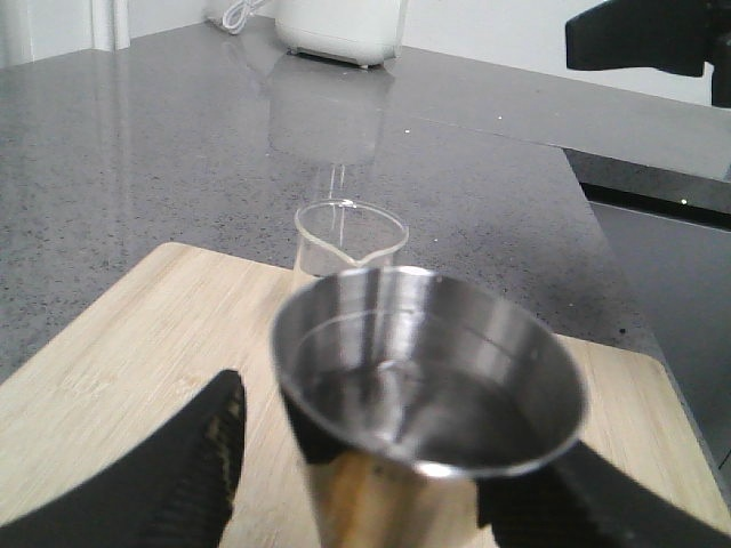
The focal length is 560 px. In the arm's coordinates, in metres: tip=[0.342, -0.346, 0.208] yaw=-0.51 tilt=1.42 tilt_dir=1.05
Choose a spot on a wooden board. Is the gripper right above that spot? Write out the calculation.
Wooden board: pixel (189, 316)
Where the gripper would land: (364, 411)
Offset right in the image ≈ -0.070 m
Offset up in the image ≈ 0.126 m
Image right, in the arm's axes = (cos(yaw), sin(yaw)) = (cos(-0.51), sin(-0.51)) = (0.873, -0.488)
Image up, in the arm's axes = (-sin(yaw), cos(yaw)) = (0.488, 0.873)
Move = offset right * image right + offset up * image up = -0.070 * (0.873, -0.488) + 0.126 * (0.488, 0.873) = (0.000, 0.144) m
Goal = tip + move = (0.342, -0.346) + (0.000, 0.144) = (0.342, -0.202) m
Distance to move = sqrt(0.000^2 + 0.144^2) = 0.144 m
Lined up (within 0.02 m)? 0.144 >= 0.02, so no
